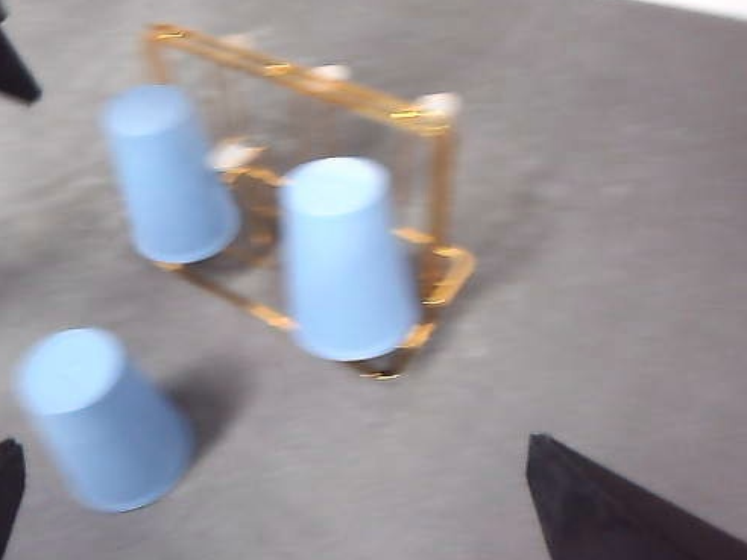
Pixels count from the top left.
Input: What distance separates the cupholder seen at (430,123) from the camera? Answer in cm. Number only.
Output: 37.5
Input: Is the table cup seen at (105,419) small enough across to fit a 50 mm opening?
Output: nope
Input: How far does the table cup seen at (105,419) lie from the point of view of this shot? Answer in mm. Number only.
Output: 379
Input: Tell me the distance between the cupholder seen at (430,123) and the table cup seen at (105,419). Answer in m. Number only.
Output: 0.242
